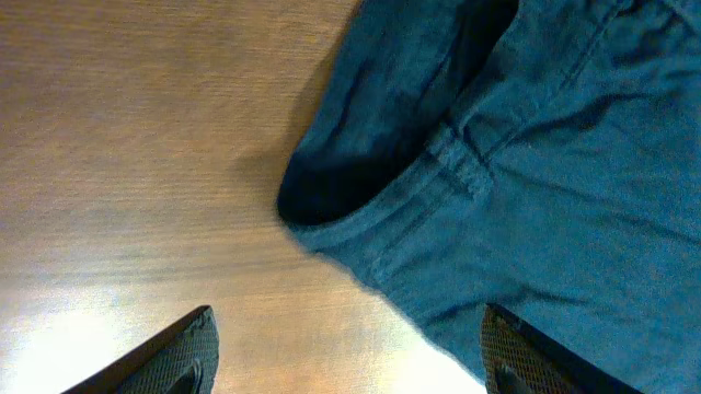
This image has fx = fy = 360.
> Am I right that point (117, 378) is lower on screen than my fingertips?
Yes.
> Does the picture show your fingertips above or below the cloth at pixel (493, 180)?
The fingertips appear below the cloth at pixel (493, 180) in the picture.
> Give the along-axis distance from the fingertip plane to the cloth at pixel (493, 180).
Estimated 3.3 in.
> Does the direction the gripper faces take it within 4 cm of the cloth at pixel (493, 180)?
no
